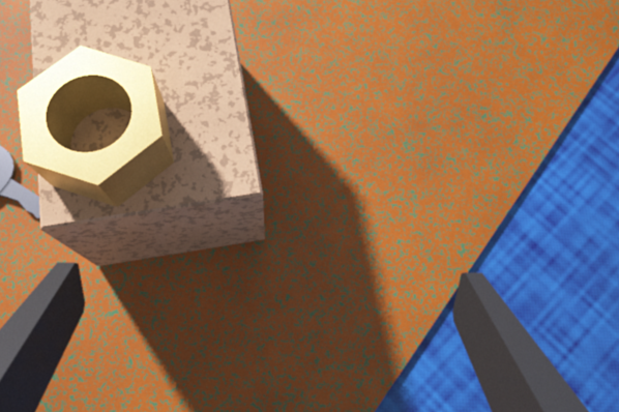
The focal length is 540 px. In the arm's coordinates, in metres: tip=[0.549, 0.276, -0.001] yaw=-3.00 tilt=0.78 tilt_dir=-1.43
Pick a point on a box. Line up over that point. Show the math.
Box: pixel (196, 107)
Where the gripper would land if it went straight down: (270, 325)
Offset right in the image: about -0.025 m
Offset up in the image: about 0.064 m
Image right, in the arm's axes = (cos(yaw), sin(yaw)) = (cos(-3.00), sin(-3.00)) = (-0.990, -0.141)
Image up, in the arm's axes = (-sin(yaw), cos(yaw)) = (0.141, -0.990)
Move = offset right * image right + offset up * image up = -0.025 * (-0.990, -0.141) + 0.064 * (0.141, -0.990) = (0.034, -0.060) m
Goal = tip + move = (0.549, 0.276) + (0.034, -0.060) = (0.583, 0.216) m
Length of the move = sqrt(0.034^2 + (-0.060)^2) = 0.069 m
Lined up already (within 0.02 m)? 0.069 >= 0.02, so no
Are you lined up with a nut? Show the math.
Nut: pixel (81, 97)
Where the gripper would land if it went straight down: (270, 325)
Offset right in the image: about -0.059 m
Offset up in the image: about 0.061 m
Image right, in the arm's axes = (cos(yaw), sin(yaw)) = (cos(-3.00), sin(-3.00)) = (-0.990, -0.141)
Image up, in the arm's axes = (-sin(yaw), cos(yaw)) = (0.141, -0.990)
Move = offset right * image right + offset up * image up = -0.059 * (-0.990, -0.141) + 0.061 * (0.141, -0.990) = (0.067, -0.052) m
Goal = tip + move = (0.549, 0.276) + (0.067, -0.052) = (0.616, 0.224) m
Length of the move = sqrt(0.067^2 + (-0.052)^2) = 0.085 m
Lined up (within 0.02 m)? 0.085 >= 0.02, so no
